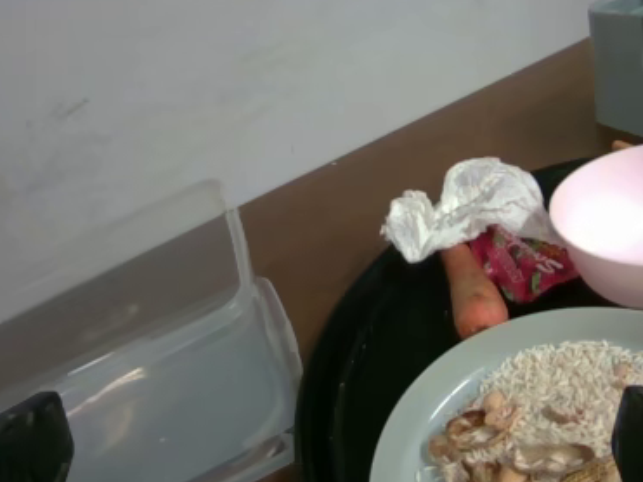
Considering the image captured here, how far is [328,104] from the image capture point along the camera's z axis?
2.065 feet

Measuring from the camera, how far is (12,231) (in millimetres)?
587

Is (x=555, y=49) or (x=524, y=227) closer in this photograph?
(x=524, y=227)

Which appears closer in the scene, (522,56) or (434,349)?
(434,349)

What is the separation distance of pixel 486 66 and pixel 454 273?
39.5 centimetres

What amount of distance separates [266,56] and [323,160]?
5.26 inches

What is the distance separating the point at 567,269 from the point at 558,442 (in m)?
0.136

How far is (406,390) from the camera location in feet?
1.073

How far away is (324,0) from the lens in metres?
0.583

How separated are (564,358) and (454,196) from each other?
15.2 cm

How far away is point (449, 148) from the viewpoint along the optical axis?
1.875 feet

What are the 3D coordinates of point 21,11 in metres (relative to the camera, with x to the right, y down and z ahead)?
(-0.273, -0.209, 0.514)

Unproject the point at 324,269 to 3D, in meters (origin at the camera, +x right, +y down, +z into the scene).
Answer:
(0.003, 0.024, 0.473)

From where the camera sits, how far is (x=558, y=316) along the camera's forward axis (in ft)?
0.989

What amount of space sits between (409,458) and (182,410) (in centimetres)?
17.6

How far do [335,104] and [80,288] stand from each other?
0.347 m

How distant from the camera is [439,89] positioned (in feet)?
2.164

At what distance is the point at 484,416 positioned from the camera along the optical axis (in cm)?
27.9

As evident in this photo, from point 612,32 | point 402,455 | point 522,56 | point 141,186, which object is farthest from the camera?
point 522,56

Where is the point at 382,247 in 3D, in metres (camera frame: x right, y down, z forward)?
(0.051, 0.005, 0.470)

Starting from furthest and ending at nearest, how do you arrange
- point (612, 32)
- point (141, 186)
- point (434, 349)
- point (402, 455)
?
point (141, 186) > point (612, 32) > point (434, 349) > point (402, 455)

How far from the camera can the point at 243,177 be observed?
2.081 feet

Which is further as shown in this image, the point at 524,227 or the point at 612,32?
the point at 612,32
